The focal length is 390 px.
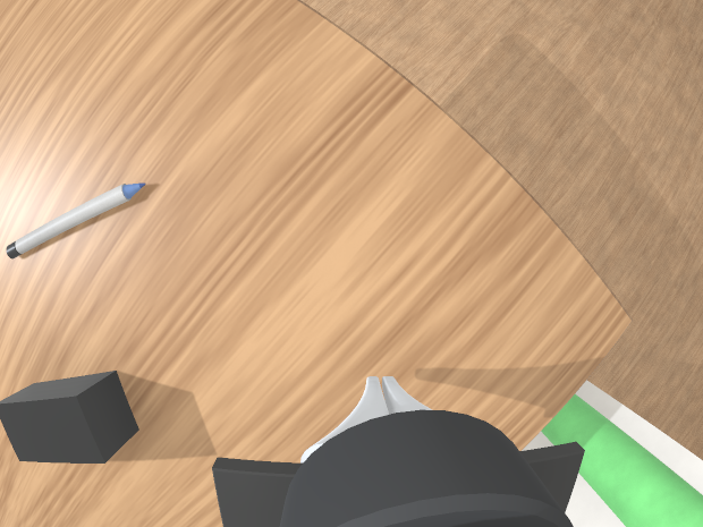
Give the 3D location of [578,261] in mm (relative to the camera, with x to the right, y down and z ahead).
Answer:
(120, -1, 182)

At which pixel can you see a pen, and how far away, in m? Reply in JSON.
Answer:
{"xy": [74, 218], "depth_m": 0.168}

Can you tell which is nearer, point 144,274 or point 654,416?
point 144,274

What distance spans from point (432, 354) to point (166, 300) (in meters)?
0.137

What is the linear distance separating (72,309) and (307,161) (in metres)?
0.158

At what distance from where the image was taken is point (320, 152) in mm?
176

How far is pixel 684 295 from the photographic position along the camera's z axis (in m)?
0.893

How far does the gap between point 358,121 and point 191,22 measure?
109mm

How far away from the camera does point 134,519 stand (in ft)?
0.641

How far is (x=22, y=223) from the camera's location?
0.177 meters

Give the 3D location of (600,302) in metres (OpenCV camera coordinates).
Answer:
(0.138, 0.021, 0.184)

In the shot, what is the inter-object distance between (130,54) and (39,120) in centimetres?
7.4

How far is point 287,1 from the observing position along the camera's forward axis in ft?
0.552

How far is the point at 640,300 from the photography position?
0.892m

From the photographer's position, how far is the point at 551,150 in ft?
2.801

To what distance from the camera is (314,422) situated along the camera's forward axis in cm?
18.8

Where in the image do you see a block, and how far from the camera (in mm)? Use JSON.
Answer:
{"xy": [68, 419], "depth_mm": 147}

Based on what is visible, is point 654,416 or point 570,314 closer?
point 570,314
